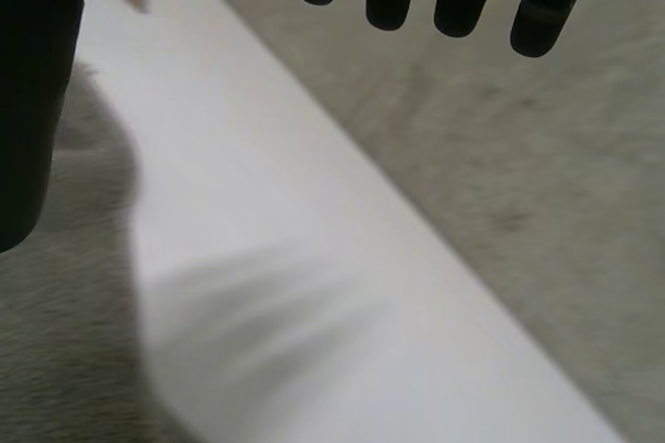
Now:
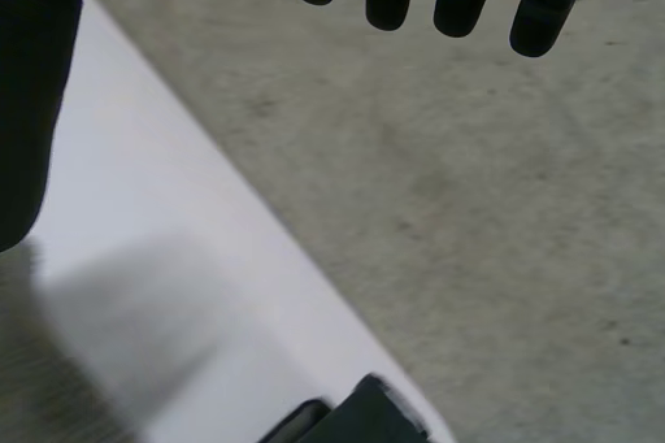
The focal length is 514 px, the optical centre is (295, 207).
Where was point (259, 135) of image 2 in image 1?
[508, 250]
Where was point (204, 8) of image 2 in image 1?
[444, 126]
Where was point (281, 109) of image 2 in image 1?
[533, 223]
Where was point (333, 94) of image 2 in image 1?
[596, 206]
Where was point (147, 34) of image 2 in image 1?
[386, 154]
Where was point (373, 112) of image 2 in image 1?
[650, 225]
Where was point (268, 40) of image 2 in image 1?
[515, 154]
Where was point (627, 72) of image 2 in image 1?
out of view
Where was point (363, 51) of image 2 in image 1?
[632, 159]
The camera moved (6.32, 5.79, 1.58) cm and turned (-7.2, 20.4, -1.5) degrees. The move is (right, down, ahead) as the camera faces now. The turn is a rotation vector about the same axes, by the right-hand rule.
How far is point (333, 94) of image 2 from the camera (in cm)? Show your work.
Same point in image 1: (596, 206)
Lens distortion: small
Corrected for the turn = (596, 206) rotated by (7.2, -20.4, 1.5) degrees = (387, 149)
Shift in y = 149 − 94 = 55 px
Pixels from centre = 149 − 207 = -58 px
Depth = (focal length × move down − pixels from centre × move ahead) ÷ shift = (514 × 5.79 − (-58) × 1.58) ÷ 55 = (2976.06 − (-91.64)) ÷ 55 = 3067.7 ÷ 55 = 55.8 cm
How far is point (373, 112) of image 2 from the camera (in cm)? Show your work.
Same point in image 1: (650, 225)
Lens distortion: small
Corrected for the turn = (650, 225) rotated by (7.2, -20.4, 1.5) degrees = (426, 168)
Shift in y = 168 − 112 = 56 px
Pixels from centre = 168 − 207 = -39 px
Depth = (focal length × move down − pixels from centre × move ahead) ÷ shift = (514 × 5.79 − (-39) × 1.58) ÷ 56 = (2976.06 − (-61.62)) ÷ 56 = 3037.68 ÷ 56 = 54.2 cm
